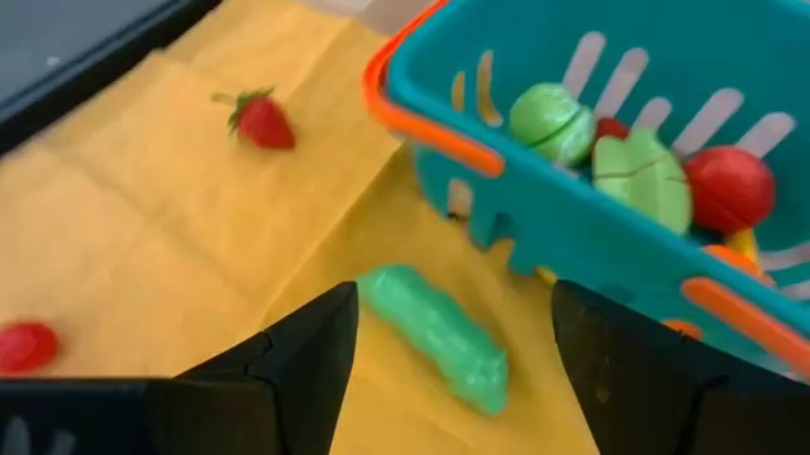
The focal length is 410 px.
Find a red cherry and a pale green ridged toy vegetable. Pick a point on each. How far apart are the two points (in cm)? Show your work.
Red cherry: pixel (29, 341), depth ≈ 19.1 cm
Pale green ridged toy vegetable: pixel (400, 296), depth ≈ 19.5 cm
Offset in the image plane ≈ 17.6 cm
Depth offset = 19.5 - 19.1 = 0.4 cm
Straight-line distance = √(offset in the image plane² + depth offset²) = √(17.6² + 0.4²) = 17.6 cm
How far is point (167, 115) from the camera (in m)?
0.282
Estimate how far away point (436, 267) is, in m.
0.221
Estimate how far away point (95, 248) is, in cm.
23.1
